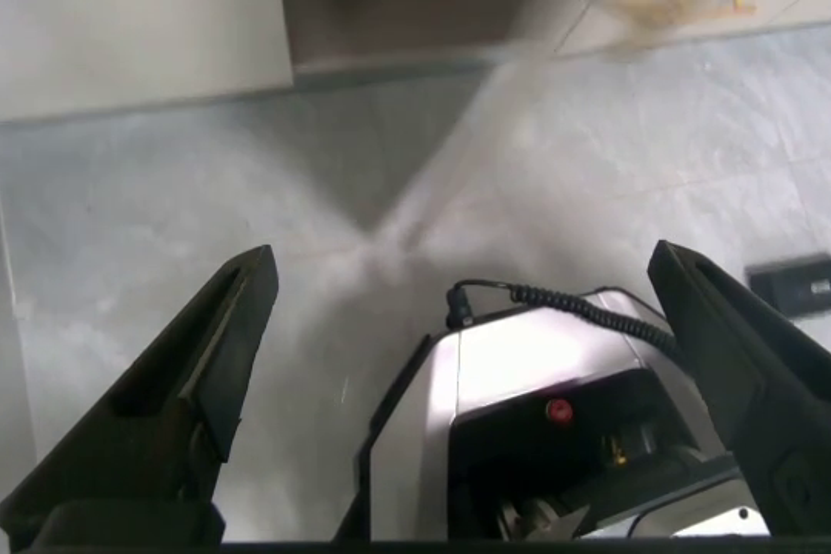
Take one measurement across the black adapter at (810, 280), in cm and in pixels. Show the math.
True size ~ 10.3 cm
Opposite edges: (807, 258), (816, 314)
Size in pixels = sqrt((816 - 807)**2 + (314 - 258)**2) = 57 px
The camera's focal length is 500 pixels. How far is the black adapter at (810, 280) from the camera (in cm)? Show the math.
Depth = focal length * true size / size in pixels = 500 * 10.3 / 57 = 90.4 cm
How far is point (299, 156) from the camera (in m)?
0.787
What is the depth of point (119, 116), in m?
0.741
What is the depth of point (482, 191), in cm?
83.6
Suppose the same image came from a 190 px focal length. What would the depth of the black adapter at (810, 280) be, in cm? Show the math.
Depth = focal length * true size / size in pixels = 190 * 10.3 / 57 = 34.3 cm
